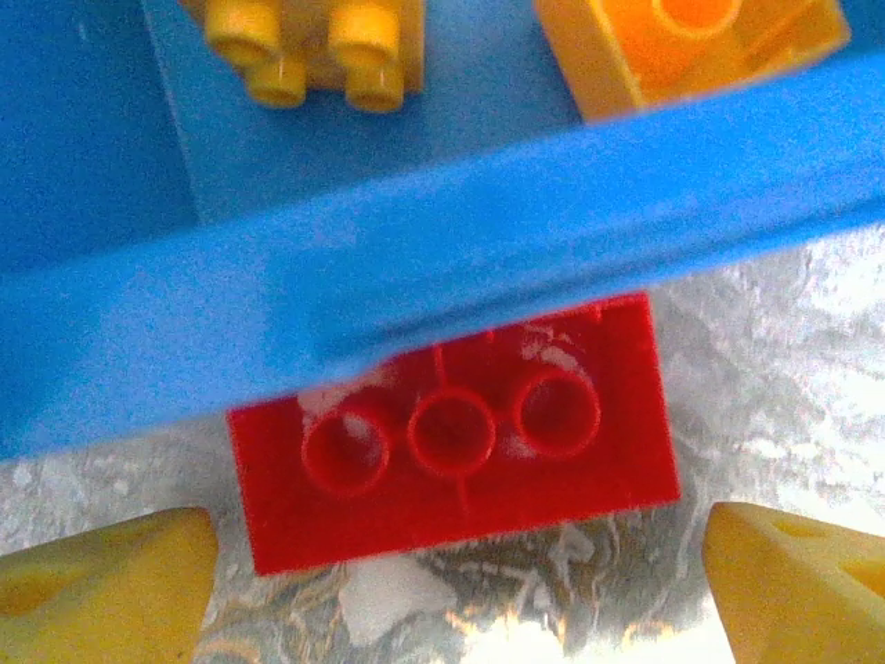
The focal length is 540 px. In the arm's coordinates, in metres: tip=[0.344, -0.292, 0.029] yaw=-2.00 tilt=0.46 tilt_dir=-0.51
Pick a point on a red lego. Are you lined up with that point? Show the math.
Red lego: at (530, 425)
Going straight down, the gripper lands at: (456, 537)
Offset right in the picture: about 0.011 m
Offset up in the picture: about 0.021 m
Picture right, in the arm's axes = (cos(yaw), sin(yaw)) = (cos(-2.00), sin(-2.00)) = (-0.416, -0.909)
Picture up, in the arm's axes = (-sin(yaw), cos(yaw)) = (0.909, -0.416)
Move = offset right * picture right + offset up * picture up = 0.011 * (-0.416, -0.909) + 0.021 * (0.909, -0.416) = (0.015, -0.019) m
Target = tip + move = (0.344, -0.292) + (0.015, -0.019) = (0.359, -0.311) m
Distance to move = sqrt(0.015^2 + (-0.019)^2) = 0.024 m
Lined up (within 0.02 m)? 0.024 >= 0.02, so no
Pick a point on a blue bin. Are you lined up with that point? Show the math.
Blue bin: at (210, 252)
Going straight down, the gripper lands at: (456, 537)
Offset right in the picture: about -0.022 m
Offset up in the picture: about 0.041 m
Picture right, in the arm's axes = (cos(yaw), sin(yaw)) = (cos(-2.00), sin(-2.00)) = (-0.416, -0.909)
Picture up, in the arm's axes = (-sin(yaw), cos(yaw)) = (0.909, -0.416)
Move = offset right * picture right + offset up * picture up = -0.022 * (-0.416, -0.909) + 0.041 * (0.909, -0.416) = (0.046, 0.003) m
Target = tip + move = (0.344, -0.292) + (0.046, 0.003) = (0.390, -0.289) m
Distance to move = sqrt(0.046^2 + 0.003^2) = 0.046 m
Lined up (within 0.02 m)? 0.046 >= 0.02, so no
